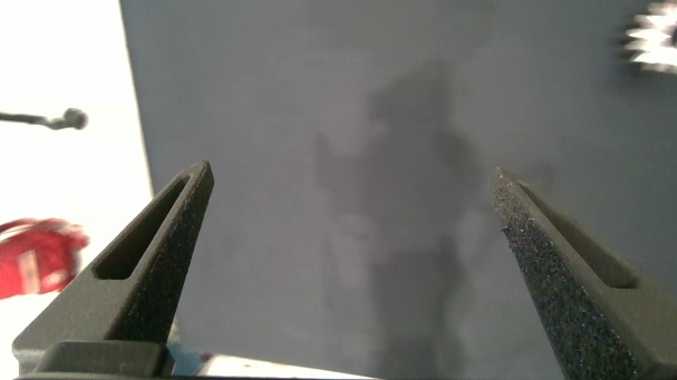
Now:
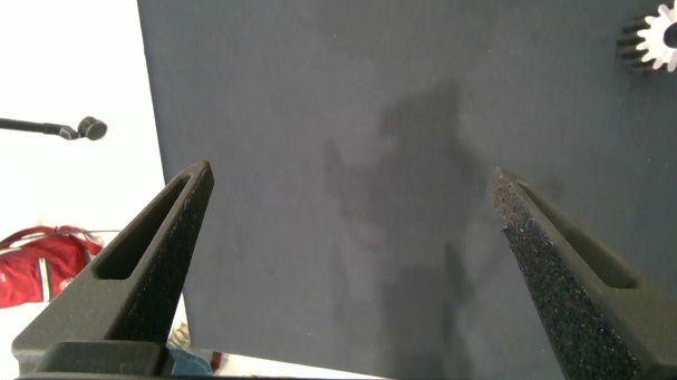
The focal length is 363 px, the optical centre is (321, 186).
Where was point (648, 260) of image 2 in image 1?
[642, 256]
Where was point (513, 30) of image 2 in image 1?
[507, 22]
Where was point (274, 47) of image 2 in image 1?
[261, 40]
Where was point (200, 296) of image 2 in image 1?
[188, 297]
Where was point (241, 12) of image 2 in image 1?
[225, 4]
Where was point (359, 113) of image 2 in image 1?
[349, 108]
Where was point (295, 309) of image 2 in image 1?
[285, 309]
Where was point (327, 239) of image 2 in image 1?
[317, 237]
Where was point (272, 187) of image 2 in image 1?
[261, 185]
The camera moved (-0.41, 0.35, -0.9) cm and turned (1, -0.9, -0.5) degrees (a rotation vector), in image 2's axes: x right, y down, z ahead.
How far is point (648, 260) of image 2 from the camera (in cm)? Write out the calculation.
Same point in image 1: (642, 256)
Lens distortion: small
Corrected for the turn = (642, 256) rotated by (-1, 0.9, 0.5) degrees = (653, 267)
Parallax in y = 267 - 260 = 7 px, too small to triangulate
Depth by eye ≈ 27.3 cm
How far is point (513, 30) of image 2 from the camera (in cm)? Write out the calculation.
Same point in image 1: (507, 22)
Lens distortion: small
Corrected for the turn = (507, 22) rotated by (-1, 0.9, 0.5) degrees = (514, 30)
Parallax in x = 514 - 513 = 1 px, too small to triangulate
Depth by eye ≈ 26.4 cm
